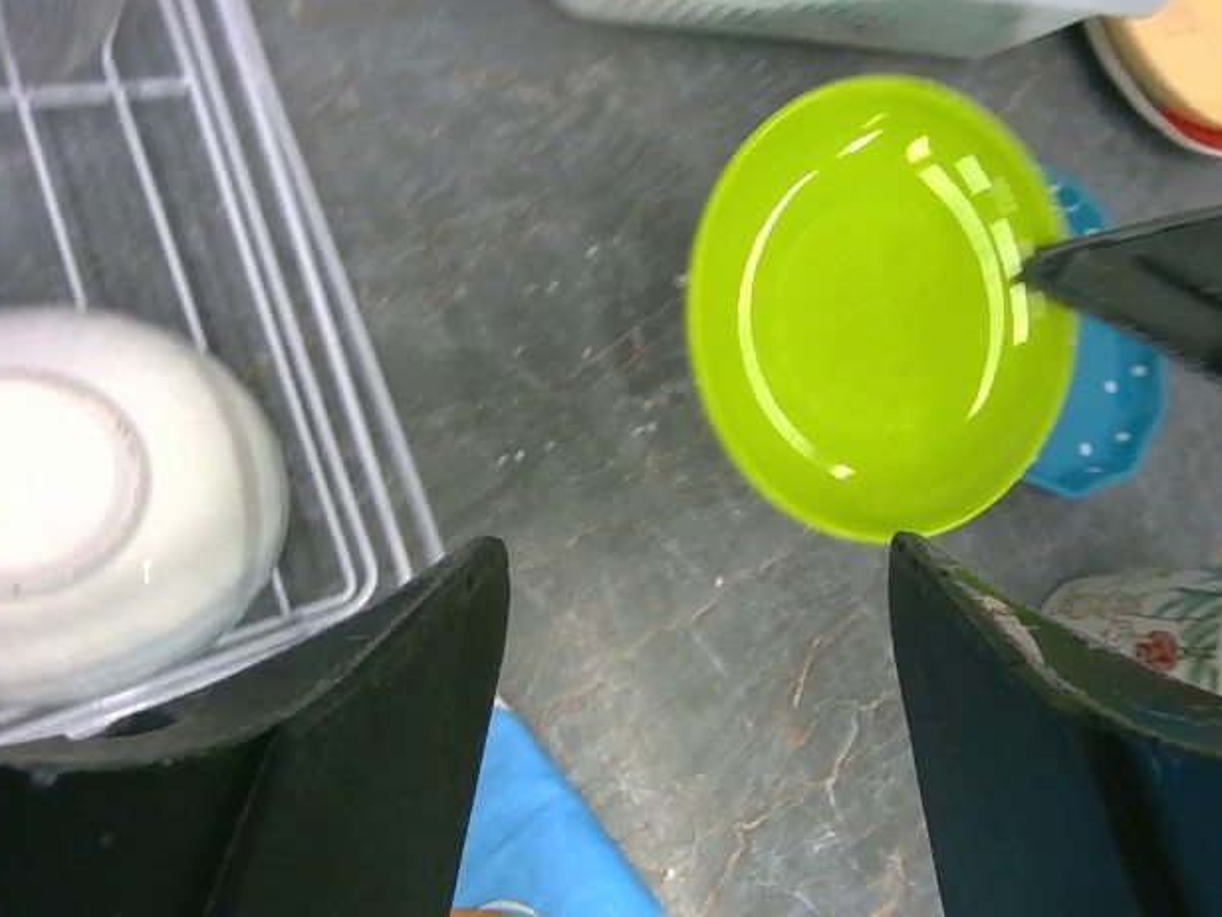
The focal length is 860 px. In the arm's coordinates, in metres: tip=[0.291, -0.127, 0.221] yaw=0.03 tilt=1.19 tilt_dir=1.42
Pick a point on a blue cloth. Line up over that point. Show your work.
Blue cloth: pixel (542, 858)
Going straight down, the gripper lands at: (480, 622)
Offset right in the picture ≈ 0.025 m
Offset up in the picture ≈ -0.085 m
Picture right, in the arm's axes = (cos(yaw), sin(yaw)) = (cos(0.03), sin(0.03)) = (1.000, 0.030)
Picture up, in the arm's axes = (-sin(yaw), cos(yaw)) = (-0.030, 1.000)
Move = offset right × picture right + offset up × picture up = 0.025 × (1.000, 0.030) + (-0.085) × (-0.030, 1.000) = (0.028, -0.084) m
Goal = tip + move = (0.291, -0.127) + (0.028, -0.084) = (0.319, -0.211) m
Distance to move = √(0.028² + (-0.084)²) = 0.089 m
Lined up already (within 0.02 m)? 0.089 ≥ 0.02, so no
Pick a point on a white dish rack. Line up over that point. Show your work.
White dish rack: pixel (923, 8)
Going straight down, the gripper lands at: (480, 622)
Offset right in the picture ≈ 0.181 m
Offset up in the picture ≈ 0.293 m
Picture right, in the arm's axes = (cos(yaw), sin(yaw)) = (cos(0.03), sin(0.03)) = (1.000, 0.030)
Picture up, in the arm's axes = (-sin(yaw), cos(yaw)) = (-0.030, 1.000)
Move = offset right × picture right + offset up × picture up = 0.181 × (1.000, 0.030) + 0.293 × (-0.030, 1.000) = (0.172, 0.298) m
Goal = tip + move = (0.291, -0.127) + (0.172, 0.298) = (0.463, 0.171) m
Distance to move = √(0.172² + 0.298²) = 0.344 m
Lined up already (within 0.02 m)? 0.344 ≥ 0.02, so no
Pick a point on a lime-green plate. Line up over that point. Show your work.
Lime-green plate: pixel (881, 352)
Going straight down, the gripper lands at: (480, 622)
Offset right in the picture ≈ 0.109 m
Offset up in the picture ≈ 0.085 m
Picture right, in the arm's axes = (cos(yaw), sin(yaw)) = (cos(0.03), sin(0.03)) = (1.000, 0.030)
Picture up, in the arm's axes = (-sin(yaw), cos(yaw)) = (-0.030, 1.000)
Move = offset right × picture right + offset up × picture up = 0.109 × (1.000, 0.030) + 0.085 × (-0.030, 1.000) = (0.106, 0.088) m
Goal = tip + move = (0.291, -0.127) + (0.106, 0.088) = (0.397, -0.039) m
Distance to move = √(0.106² + 0.088²) = 0.138 m
Lined up already (within 0.02 m)? 0.138 ≥ 0.02, so no
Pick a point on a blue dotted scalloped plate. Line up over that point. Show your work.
Blue dotted scalloped plate: pixel (1109, 419)
Going straight down, the gripper lands at: (480, 622)
Offset right in the picture ≈ 0.351 m
Offset up in the picture ≈ 0.122 m
Picture right, in the arm's axes = (cos(yaw), sin(yaw)) = (cos(0.03), sin(0.03)) = (1.000, 0.030)
Picture up, in the arm's axes = (-sin(yaw), cos(yaw)) = (-0.030, 1.000)
Move = offset right × picture right + offset up × picture up = 0.351 × (1.000, 0.030) + 0.122 × (-0.030, 1.000) = (0.347, 0.133) m
Goal = tip + move = (0.291, -0.127) + (0.347, 0.133) = (0.638, 0.006) m
Distance to move = √(0.347² + 0.133²) = 0.372 m
Lined up already (within 0.02 m)? 0.372 ≥ 0.02, so no
